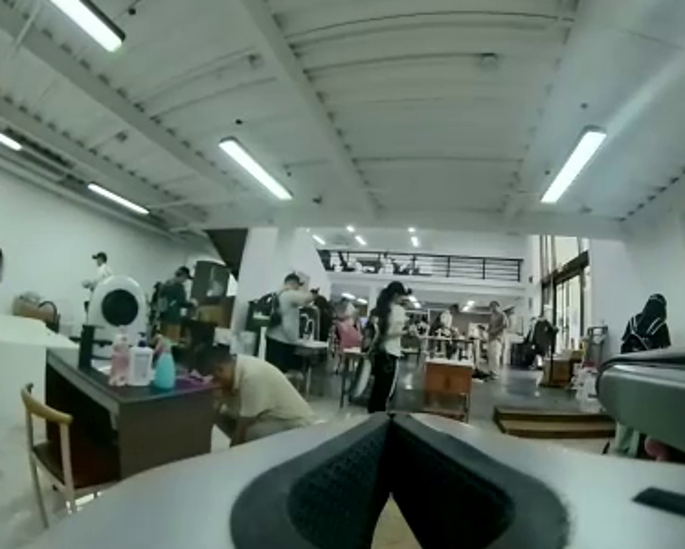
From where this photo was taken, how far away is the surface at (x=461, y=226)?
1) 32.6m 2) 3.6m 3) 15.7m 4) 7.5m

2

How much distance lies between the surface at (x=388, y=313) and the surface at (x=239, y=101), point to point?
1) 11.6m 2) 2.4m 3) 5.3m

2

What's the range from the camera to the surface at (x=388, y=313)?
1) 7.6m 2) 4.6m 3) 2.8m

3

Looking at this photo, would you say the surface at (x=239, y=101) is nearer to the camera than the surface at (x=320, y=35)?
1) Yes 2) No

2

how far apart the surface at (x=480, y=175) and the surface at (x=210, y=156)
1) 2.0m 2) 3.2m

2

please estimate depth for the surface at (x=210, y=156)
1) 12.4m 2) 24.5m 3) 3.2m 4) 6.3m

3

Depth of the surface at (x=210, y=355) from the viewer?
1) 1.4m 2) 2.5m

1

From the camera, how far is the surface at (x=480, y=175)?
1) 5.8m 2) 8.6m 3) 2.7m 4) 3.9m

3

